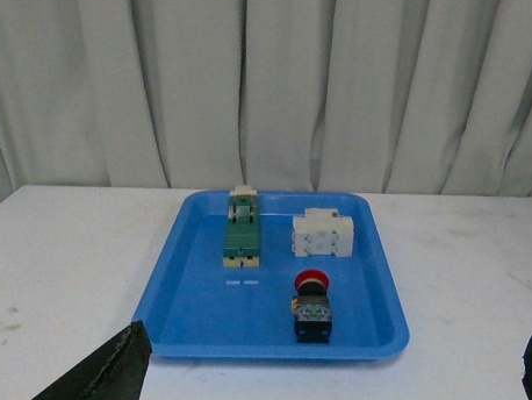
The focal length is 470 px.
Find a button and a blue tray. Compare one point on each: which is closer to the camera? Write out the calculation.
Button: at (311, 305), depth ≈ 46.3 cm
Blue tray: at (195, 305), depth ≈ 51.1 cm
Comparison: 46.3 < 51.1
Closer to the camera: button
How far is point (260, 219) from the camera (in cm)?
67.6
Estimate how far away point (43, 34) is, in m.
0.61
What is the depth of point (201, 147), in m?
0.70
